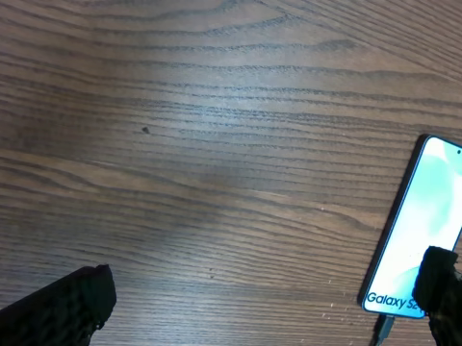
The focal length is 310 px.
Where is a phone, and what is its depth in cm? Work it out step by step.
Location: (445, 172)
Edge pixels: (388, 314), (456, 144)
Span in pixels = √((456 - 388)² + (314 - 144)²) = 183 px
Physical span ≈ 15.5 cm
Depth = focal length · physical span / span in pixels = 310 · 15.5 / 183 = 26.3 cm
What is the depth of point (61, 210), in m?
0.187
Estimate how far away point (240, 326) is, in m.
0.239
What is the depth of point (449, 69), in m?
0.248
